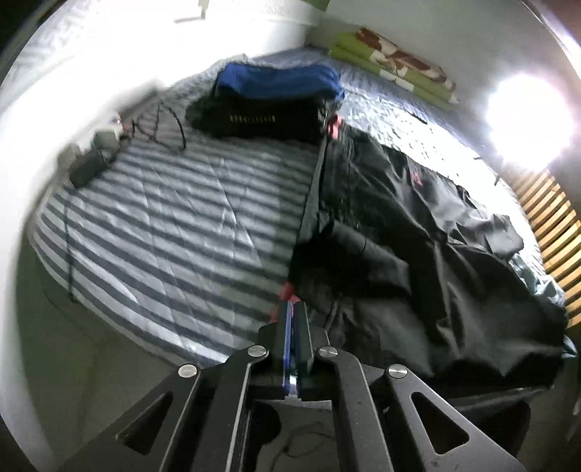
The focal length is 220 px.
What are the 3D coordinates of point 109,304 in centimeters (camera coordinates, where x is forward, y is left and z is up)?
(17.2, 19.0, -6.1)

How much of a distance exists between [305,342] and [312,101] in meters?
0.34

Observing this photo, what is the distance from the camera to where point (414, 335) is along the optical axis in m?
0.21

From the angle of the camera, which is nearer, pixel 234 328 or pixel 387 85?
pixel 234 328

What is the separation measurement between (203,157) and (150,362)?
27.9 cm

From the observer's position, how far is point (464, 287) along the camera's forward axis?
0.26 metres

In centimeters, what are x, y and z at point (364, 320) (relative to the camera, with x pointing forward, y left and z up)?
(21.6, -7.8, -7.8)

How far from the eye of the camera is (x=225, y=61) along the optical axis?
57.6cm

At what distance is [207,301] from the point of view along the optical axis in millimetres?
203

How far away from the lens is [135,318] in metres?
0.17

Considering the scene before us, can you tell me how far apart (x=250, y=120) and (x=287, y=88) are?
88 mm

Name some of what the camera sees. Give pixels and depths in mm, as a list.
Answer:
- striped bed cover [163,218]: 237 mm

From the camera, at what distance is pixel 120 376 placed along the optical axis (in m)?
0.14

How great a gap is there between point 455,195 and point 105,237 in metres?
0.65

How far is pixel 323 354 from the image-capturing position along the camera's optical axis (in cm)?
7.3

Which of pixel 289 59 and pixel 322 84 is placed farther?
pixel 289 59

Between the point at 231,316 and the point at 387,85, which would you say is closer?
the point at 231,316

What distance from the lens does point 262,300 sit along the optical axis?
0.21m
